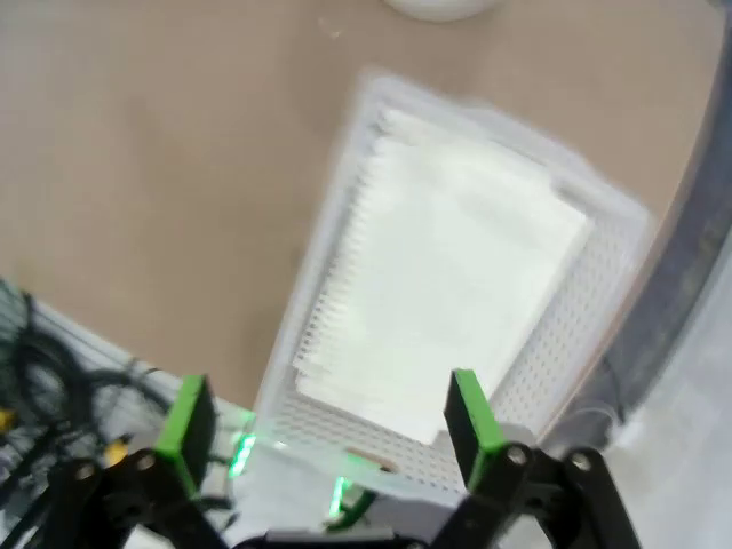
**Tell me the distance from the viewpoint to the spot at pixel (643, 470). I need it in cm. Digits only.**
111.7

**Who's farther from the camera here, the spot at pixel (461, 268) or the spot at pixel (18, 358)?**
spot at pixel (18, 358)

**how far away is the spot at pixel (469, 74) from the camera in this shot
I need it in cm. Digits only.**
28.9

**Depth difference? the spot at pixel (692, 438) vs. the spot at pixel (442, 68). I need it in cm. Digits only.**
69.3

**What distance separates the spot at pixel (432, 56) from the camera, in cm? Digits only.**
28.6

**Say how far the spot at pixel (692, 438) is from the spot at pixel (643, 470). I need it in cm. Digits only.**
22.1

